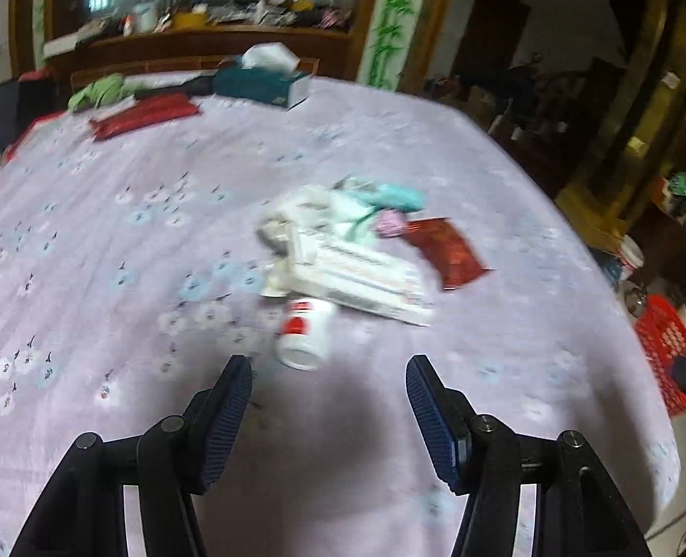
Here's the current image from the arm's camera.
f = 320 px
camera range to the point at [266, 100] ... 17.4 in
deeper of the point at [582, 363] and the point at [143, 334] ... the point at [582, 363]
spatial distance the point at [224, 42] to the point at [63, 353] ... 40.8 in
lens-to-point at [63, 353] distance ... 5.7 in
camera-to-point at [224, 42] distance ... 29.7 in
